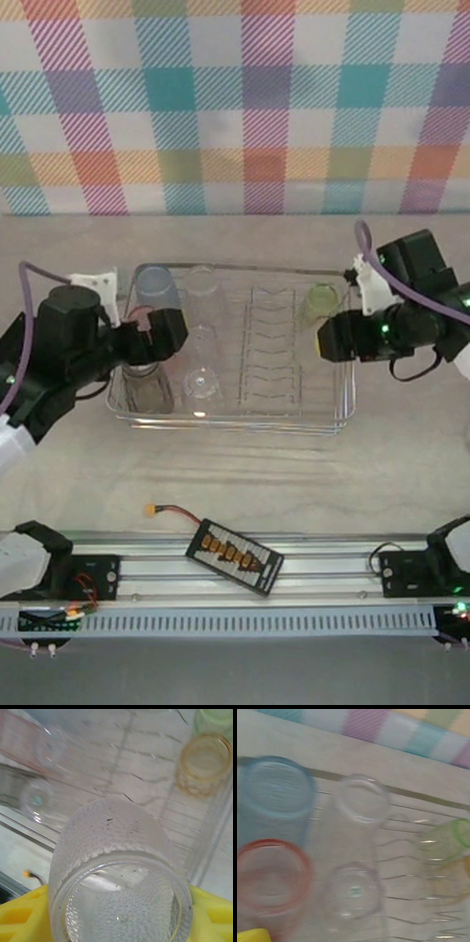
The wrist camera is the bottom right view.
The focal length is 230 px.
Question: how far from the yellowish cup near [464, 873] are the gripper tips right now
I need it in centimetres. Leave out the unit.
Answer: 30.3

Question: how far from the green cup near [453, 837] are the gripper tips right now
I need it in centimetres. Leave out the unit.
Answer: 32.3

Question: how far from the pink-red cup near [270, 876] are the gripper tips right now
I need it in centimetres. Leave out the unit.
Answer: 11.9

